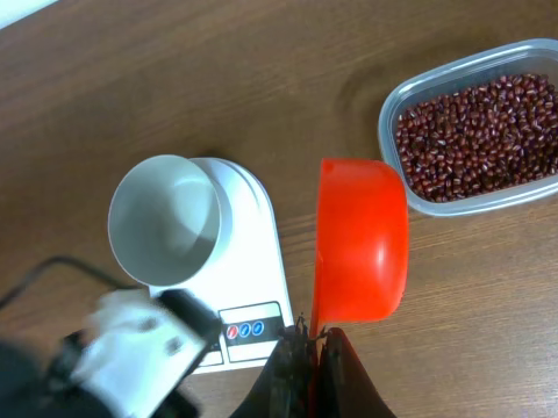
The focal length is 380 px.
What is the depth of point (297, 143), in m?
0.406
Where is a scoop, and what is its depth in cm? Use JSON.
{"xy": [363, 209], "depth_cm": 10.9}
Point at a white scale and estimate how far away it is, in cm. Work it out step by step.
Position in the image: (238, 285)
Edge pixels: (213, 157), (247, 367)
Size in the image = sqrt((247 - 213)^2 + (367 - 157)^2) = 213 px
Actual size: about 21.6 cm
Depth = focal length * actual size / size in the image = 380 * 21.6 / 213 = 38.5 cm
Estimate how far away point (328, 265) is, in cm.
10.7
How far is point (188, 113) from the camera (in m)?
0.446
